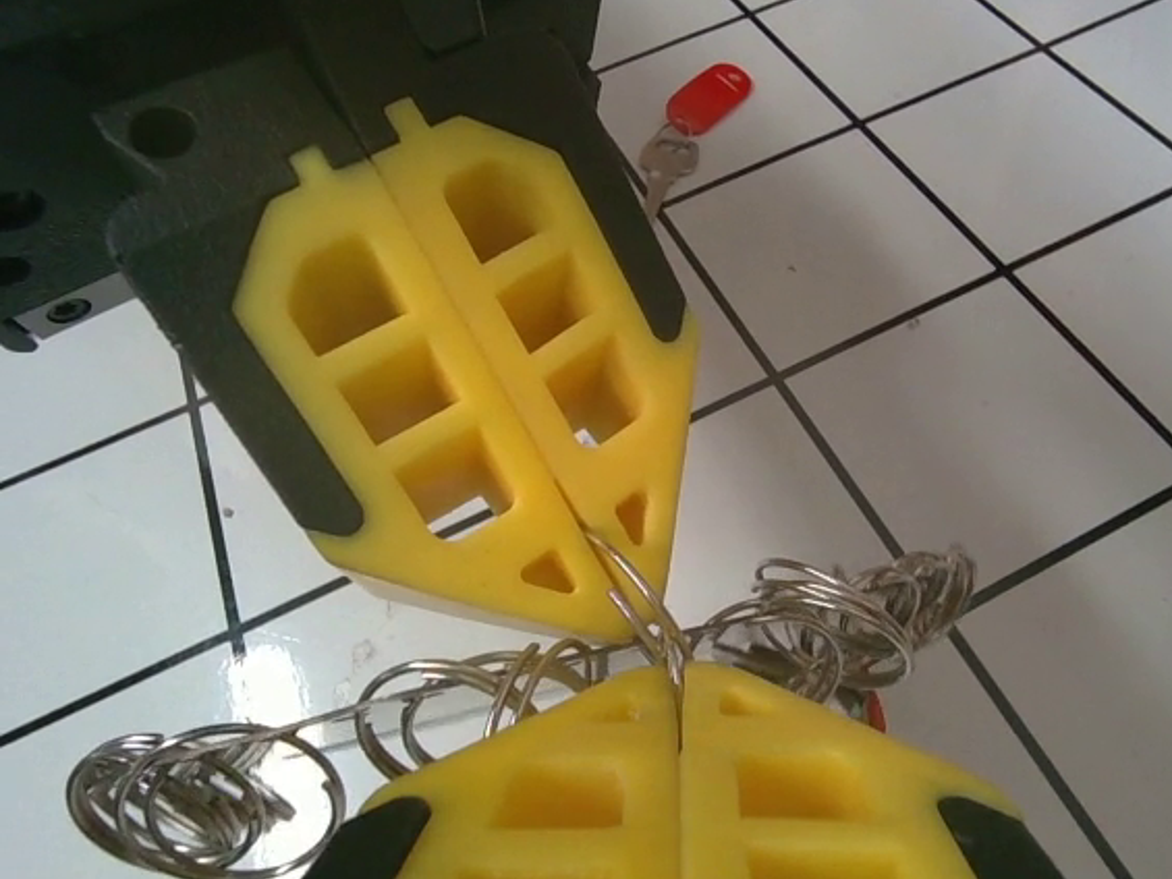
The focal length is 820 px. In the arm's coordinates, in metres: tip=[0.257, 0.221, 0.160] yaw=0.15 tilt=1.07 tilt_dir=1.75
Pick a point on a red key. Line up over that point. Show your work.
Red key: pixel (702, 102)
Where the gripper would land: (714, 860)
Gap right in the image ≈ 0.008 m
Gap up in the image ≈ 0.302 m
Image right, in the arm's axes = (cos(yaw), sin(yaw)) = (cos(0.15), sin(0.15)) = (0.989, 0.149)
Image up, in the arm's axes = (-sin(yaw), cos(yaw)) = (-0.149, 0.989)
Move = gap right × image right + gap up × image up = 0.008 × (0.989, 0.149) + 0.302 × (-0.149, 0.989) = (-0.037, 0.300) m
Goal = tip + move = (0.257, 0.221) + (-0.037, 0.300) = (0.220, 0.521) m
Length of the move = √((-0.037)² + 0.300²) = 0.302 m
Lined up before moving (within 0.02 m)? 0.302 ≥ 0.02, so no
